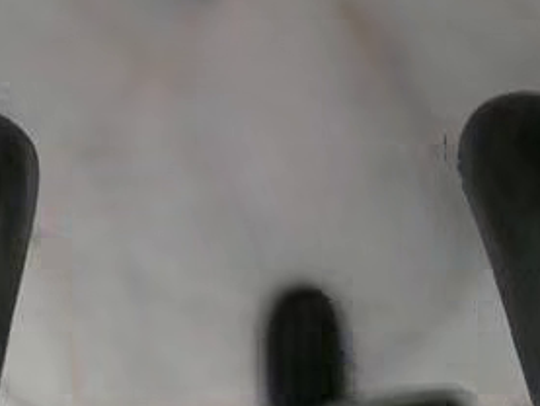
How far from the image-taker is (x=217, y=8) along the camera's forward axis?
67.7 cm

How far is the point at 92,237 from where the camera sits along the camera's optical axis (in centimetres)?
67.8

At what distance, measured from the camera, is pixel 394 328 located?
668mm

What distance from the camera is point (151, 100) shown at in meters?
0.678

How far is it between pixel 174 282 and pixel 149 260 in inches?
1.10

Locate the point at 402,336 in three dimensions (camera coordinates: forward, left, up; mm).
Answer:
(667, -106, -106)

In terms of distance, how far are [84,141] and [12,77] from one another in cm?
9.3

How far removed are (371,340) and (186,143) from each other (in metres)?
0.222

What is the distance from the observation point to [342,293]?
669 mm

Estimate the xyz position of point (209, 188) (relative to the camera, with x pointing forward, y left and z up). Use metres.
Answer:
(0.675, 0.052, 0.013)

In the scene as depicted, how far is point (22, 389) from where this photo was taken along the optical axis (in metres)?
0.678

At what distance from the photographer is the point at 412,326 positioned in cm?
66.7

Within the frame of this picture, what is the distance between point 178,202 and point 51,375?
0.594 ft

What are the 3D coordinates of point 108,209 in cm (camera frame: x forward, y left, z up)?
(67.8, 13.9, -0.6)

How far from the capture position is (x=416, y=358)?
66.6 centimetres

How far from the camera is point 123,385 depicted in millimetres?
673

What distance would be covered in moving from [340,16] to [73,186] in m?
0.273

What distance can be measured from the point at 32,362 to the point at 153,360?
10.5 cm
